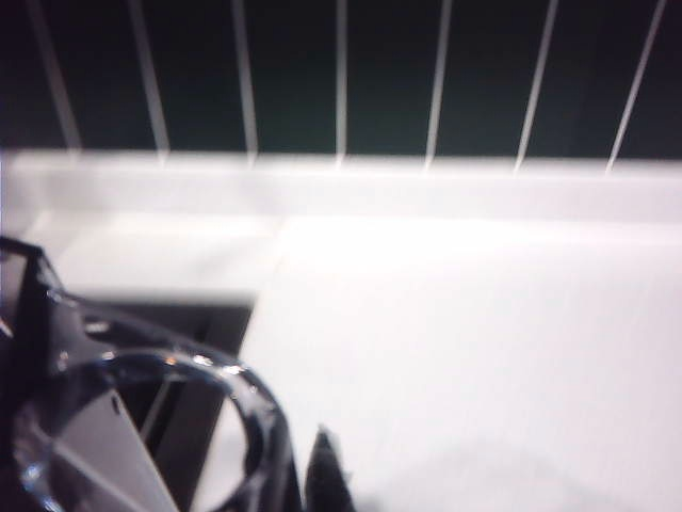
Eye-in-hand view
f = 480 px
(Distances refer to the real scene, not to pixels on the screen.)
Q1. Kindly provide the distance between point column 478, row 362 and point column 488, row 108.
A1. 0.211 m

Q2. Compare the depth of point column 478, row 362 and point column 488, row 108; which is closer to the camera?
A2. point column 478, row 362

Q3. Give an estimate of the distance between point column 324, row 397 and point column 250, row 262.
A3. 0.153 m

Q4. What's the z-distance of point column 386, row 73 from the camera?
A4. 0.385 m

Q5. Which lies at the greater depth: point column 275, row 29 or point column 324, row 397?
A5. point column 275, row 29

Q6. Estimate, in the real 3D scene, the distance from point column 275, row 29 to point column 270, row 85.
A6. 0.042 m

Q7. how far away is point column 250, row 262 from the camera in this shot
A7. 0.398 m

Q8. Depth to point column 270, row 85, please.
A8. 0.393 m

